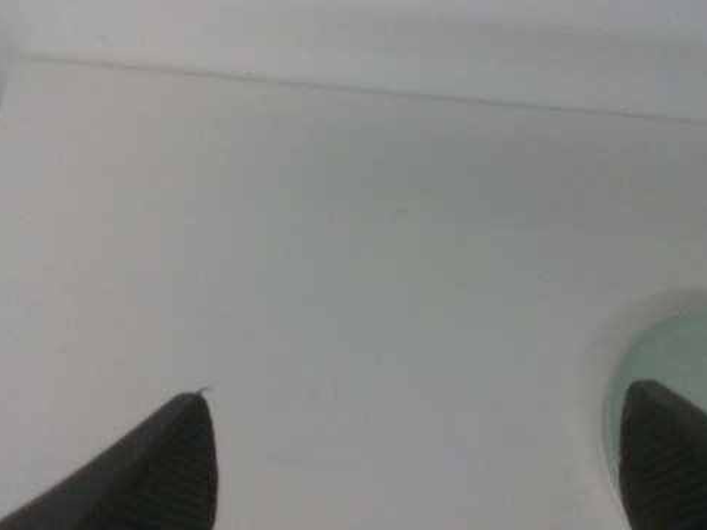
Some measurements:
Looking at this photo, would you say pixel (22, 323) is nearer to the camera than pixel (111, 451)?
nope
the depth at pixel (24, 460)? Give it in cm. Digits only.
38.6
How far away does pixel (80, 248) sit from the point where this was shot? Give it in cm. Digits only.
45.8
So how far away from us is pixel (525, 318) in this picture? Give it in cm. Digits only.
46.5
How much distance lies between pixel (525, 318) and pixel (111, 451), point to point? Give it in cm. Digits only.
40.0
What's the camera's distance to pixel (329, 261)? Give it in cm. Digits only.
46.9
